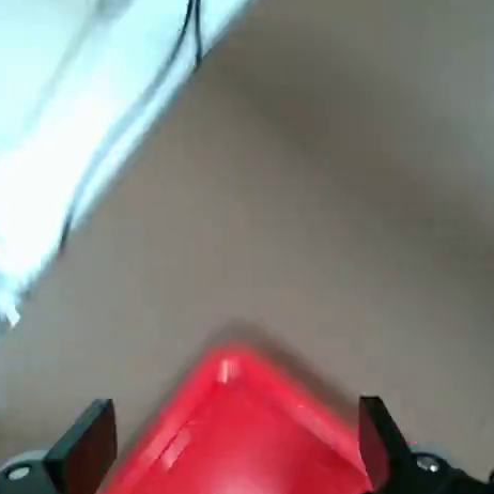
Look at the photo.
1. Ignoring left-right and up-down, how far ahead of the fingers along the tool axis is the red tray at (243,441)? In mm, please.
218 millimeters.
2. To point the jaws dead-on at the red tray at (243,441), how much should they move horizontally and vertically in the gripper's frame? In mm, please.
Left by 12 millimeters and down by 147 millimeters.
